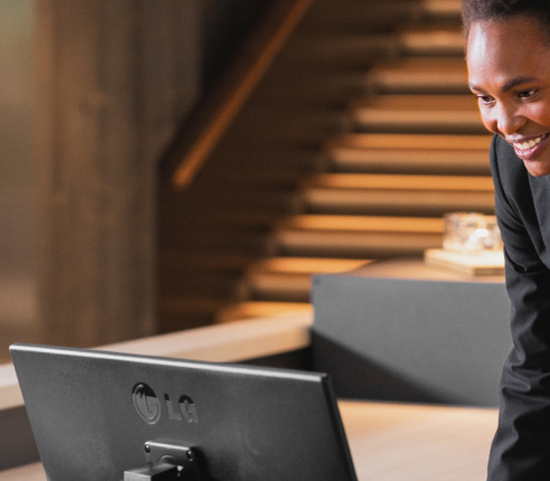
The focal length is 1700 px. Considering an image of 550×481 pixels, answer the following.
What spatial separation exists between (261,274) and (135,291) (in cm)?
62

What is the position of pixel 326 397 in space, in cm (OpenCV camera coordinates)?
(5, 15, 162)

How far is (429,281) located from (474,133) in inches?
168

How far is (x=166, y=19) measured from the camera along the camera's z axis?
825 centimetres

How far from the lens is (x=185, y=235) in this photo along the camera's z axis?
7970 mm

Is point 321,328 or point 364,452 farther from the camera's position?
point 321,328

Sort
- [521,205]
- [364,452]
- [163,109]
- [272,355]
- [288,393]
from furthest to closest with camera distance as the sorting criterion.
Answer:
[163,109] > [272,355] > [364,452] > [521,205] > [288,393]

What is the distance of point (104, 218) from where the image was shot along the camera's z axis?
27.4ft

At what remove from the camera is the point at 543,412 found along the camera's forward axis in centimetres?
238

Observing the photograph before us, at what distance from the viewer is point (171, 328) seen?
805 centimetres

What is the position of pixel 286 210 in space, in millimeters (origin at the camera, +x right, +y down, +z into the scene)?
(57, -144, 8301)

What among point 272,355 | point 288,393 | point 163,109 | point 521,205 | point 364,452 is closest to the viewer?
point 288,393

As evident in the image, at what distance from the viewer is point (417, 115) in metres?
8.33

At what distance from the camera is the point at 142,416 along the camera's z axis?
1803 millimetres

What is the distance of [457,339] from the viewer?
13.2 ft

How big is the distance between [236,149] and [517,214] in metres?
5.67

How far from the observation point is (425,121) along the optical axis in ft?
27.2

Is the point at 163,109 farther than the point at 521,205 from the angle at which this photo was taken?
Yes

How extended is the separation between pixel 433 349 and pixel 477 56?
2.01 metres

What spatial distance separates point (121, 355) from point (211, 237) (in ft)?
20.3

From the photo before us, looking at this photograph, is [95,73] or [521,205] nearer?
[521,205]

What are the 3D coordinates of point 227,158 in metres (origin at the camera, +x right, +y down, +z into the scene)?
(-0.22, -0.39, 8.01)

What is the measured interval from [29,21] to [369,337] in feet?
16.1
